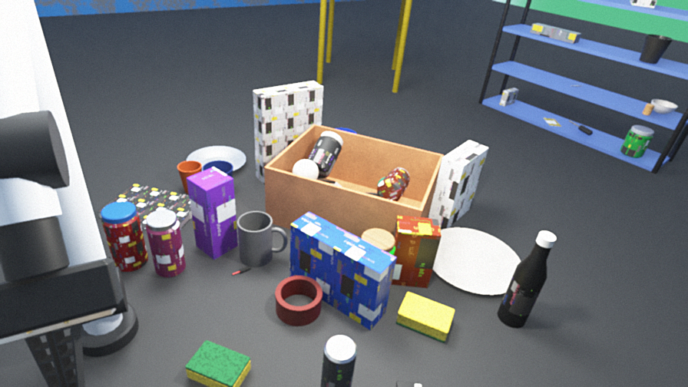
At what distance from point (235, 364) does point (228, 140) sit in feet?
3.081

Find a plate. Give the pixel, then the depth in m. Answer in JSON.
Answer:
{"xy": [474, 261], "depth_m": 1.069}

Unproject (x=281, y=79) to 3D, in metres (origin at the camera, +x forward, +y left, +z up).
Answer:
(2.108, 0.313, 0.571)

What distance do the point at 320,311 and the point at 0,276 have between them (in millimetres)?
693

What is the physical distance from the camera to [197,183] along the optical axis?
91.3 centimetres

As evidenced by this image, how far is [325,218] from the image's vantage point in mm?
1058

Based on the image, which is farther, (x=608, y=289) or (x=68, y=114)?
(x=68, y=114)

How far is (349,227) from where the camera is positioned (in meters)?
1.045

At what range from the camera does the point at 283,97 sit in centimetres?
118.0

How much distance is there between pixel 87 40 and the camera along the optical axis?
2.386m

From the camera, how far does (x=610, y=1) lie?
1532 mm

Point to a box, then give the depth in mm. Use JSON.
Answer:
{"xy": [457, 183], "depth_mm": 1091}

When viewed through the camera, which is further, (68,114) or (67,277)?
(68,114)

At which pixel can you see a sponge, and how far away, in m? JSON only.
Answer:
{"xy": [425, 317], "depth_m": 0.863}

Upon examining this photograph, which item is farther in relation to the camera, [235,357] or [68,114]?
[68,114]

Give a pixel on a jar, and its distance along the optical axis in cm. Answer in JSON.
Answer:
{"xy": [326, 153], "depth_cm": 113.8}

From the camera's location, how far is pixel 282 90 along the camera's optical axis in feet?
3.905

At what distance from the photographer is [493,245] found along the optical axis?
3.671 feet

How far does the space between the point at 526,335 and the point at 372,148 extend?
2.092 feet

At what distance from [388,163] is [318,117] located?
257mm

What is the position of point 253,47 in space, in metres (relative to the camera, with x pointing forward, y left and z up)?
(2.536, 0.548, 0.877)
